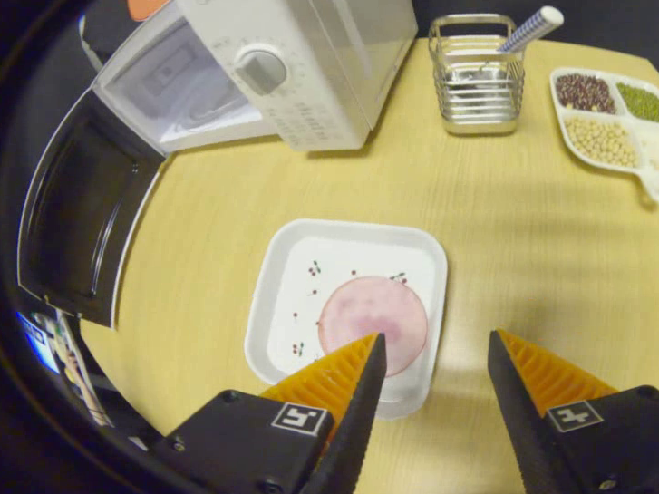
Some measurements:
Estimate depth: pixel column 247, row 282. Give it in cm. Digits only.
28.1
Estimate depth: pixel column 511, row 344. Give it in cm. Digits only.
10.9
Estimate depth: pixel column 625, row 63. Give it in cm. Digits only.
15.1
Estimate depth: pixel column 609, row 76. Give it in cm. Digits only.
15.1
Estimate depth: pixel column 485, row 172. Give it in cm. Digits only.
20.8
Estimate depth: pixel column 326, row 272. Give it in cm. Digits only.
24.1
